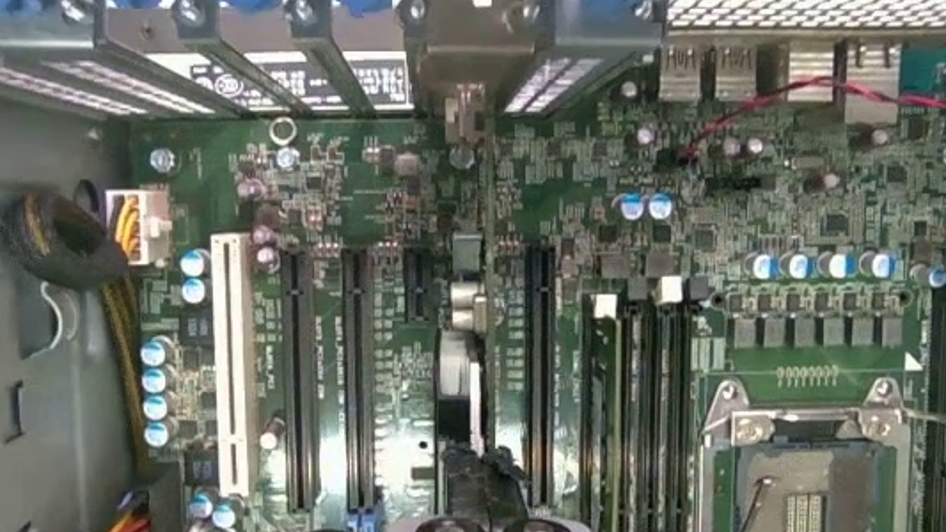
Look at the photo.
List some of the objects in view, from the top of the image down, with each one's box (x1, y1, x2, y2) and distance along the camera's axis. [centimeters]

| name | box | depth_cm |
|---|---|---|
| black cable bundle | [2, 192, 149, 472] | 17.5 |
| blue cylindrical capacitor | [646, 192, 674, 222] | 23.0 |
| blue cylindrical capacitor | [618, 193, 646, 222] | 23.2 |
| white PCI slot | [209, 234, 259, 497] | 22.6 |
| black memory slot | [525, 246, 556, 505] | 23.6 |
| black memory slot | [341, 248, 374, 509] | 23.5 |
| black memory slot | [280, 254, 319, 511] | 23.6 |

